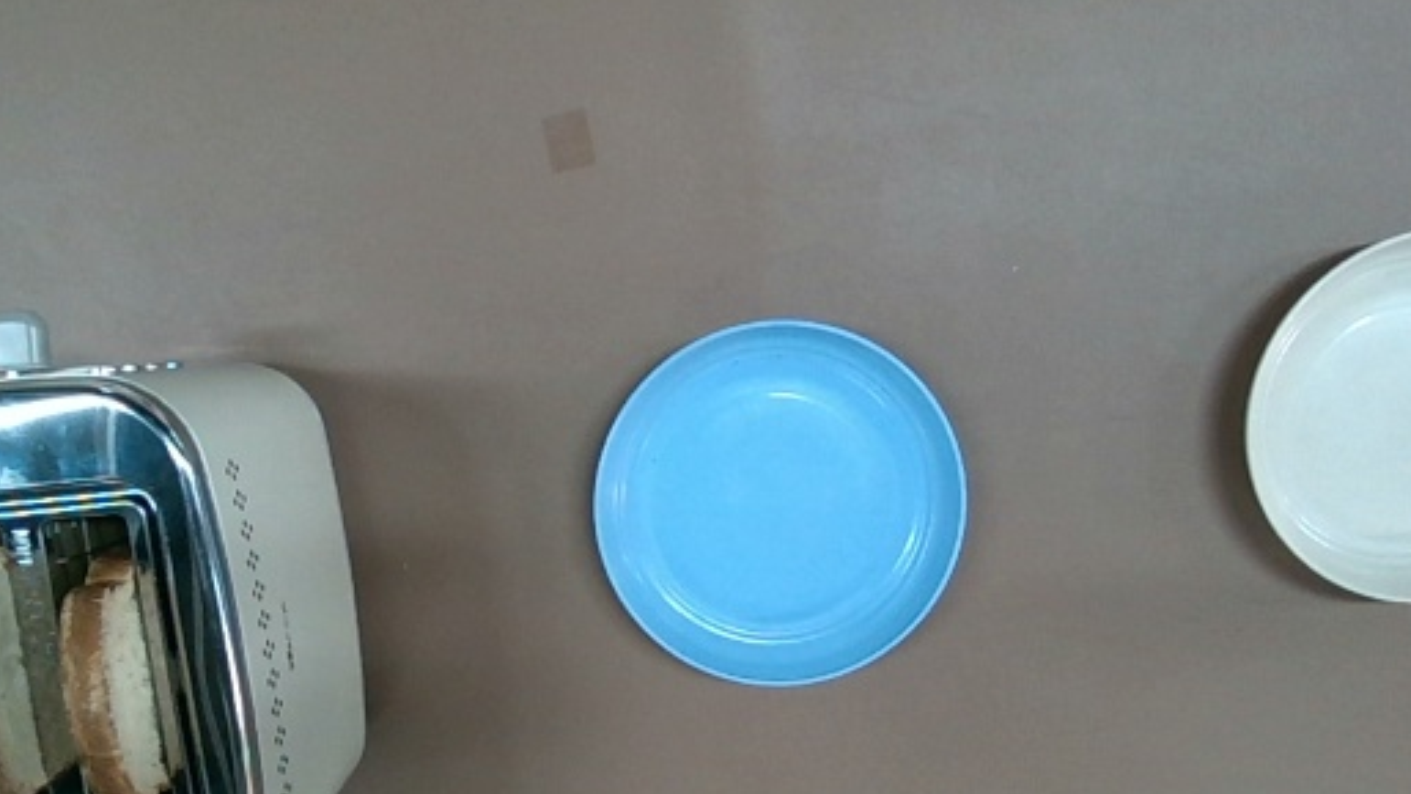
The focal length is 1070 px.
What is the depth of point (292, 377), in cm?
59.2
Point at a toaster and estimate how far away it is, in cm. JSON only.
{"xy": [196, 468], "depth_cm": 42.1}
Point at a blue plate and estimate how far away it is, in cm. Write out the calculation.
Position in the image: (780, 484)
Opposite edges: (606, 561), (957, 444)
Apparent span = √((957 − 606)² + (561 − 444)²) = 370 px
Actual span ≈ 19.9 cm
Depth = focal length × actual span / apparent span = 1070 × 19.9 / 370 = 57.5 cm
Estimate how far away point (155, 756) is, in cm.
41.8
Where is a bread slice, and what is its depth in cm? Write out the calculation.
Position in the image: (102, 649)
Opposite edges: (64, 693), (151, 679)
Apparent span = √((151 − 64)² + (693 − 679)²) = 88 px
Actual span ≈ 3.2 cm
Depth = focal length × actual span / apparent span = 1070 × 3.2 / 88 = 38.9 cm
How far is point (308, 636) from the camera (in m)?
0.51
